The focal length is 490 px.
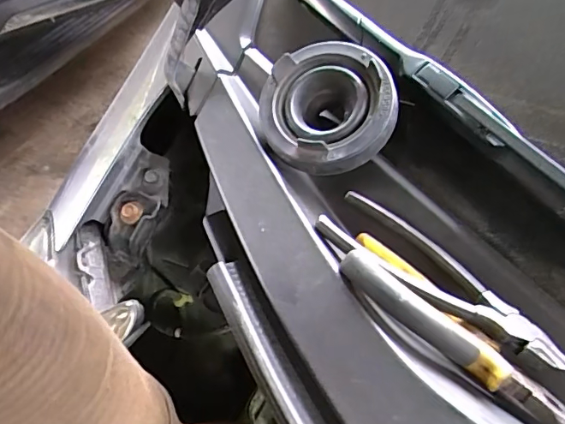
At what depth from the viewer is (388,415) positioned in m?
0.236

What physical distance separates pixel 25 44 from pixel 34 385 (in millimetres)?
1354

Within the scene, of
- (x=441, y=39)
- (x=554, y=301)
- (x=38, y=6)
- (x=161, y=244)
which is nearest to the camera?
(x=554, y=301)

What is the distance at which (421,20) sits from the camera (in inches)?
13.39

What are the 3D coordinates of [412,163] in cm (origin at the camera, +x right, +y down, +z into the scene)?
(8.7, -3.3, 32.8)

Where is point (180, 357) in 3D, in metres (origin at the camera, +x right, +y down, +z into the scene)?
(-0.109, 0.155, 0.533)

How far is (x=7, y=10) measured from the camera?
1.253m

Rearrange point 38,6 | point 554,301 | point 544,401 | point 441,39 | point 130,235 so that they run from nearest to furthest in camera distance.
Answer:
point 544,401, point 554,301, point 441,39, point 130,235, point 38,6

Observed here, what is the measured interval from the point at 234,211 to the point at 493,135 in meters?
0.160

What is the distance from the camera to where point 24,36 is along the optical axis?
1.307m

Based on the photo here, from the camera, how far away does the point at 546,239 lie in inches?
11.27

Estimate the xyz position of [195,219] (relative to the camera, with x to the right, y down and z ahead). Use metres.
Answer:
(-0.084, 0.007, 0.479)

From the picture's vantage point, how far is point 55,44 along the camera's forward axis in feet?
4.659

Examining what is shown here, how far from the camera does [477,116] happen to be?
0.935 ft

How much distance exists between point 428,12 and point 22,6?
124.4cm

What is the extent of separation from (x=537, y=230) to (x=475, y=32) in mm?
138

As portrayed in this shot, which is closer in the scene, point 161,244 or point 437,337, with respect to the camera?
point 437,337

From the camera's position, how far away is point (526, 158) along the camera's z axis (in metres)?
0.271

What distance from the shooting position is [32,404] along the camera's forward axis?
214 millimetres

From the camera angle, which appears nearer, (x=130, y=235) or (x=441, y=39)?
(x=441, y=39)

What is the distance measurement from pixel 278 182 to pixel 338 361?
0.364 feet

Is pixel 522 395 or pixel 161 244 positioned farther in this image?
pixel 161 244

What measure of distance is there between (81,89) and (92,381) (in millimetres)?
1972
